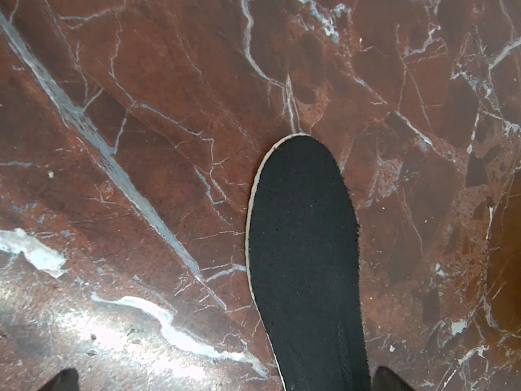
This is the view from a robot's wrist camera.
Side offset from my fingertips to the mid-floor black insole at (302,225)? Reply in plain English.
4.6 cm to the right to line up with the mid-floor black insole.
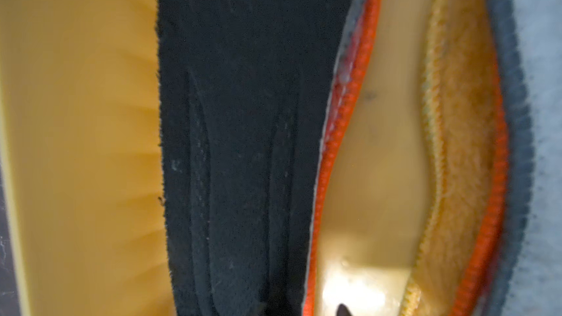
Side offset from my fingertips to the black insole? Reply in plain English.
1.8 cm to the left to line up with the black insole.
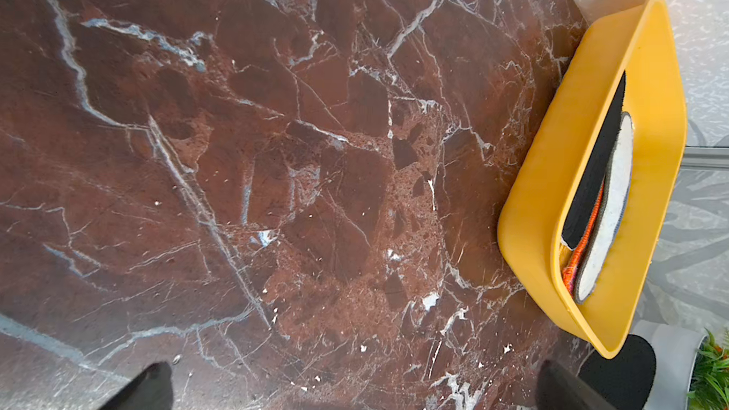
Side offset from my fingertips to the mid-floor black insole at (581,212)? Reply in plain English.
25.3 cm to the right to line up with the mid-floor black insole at (581,212).
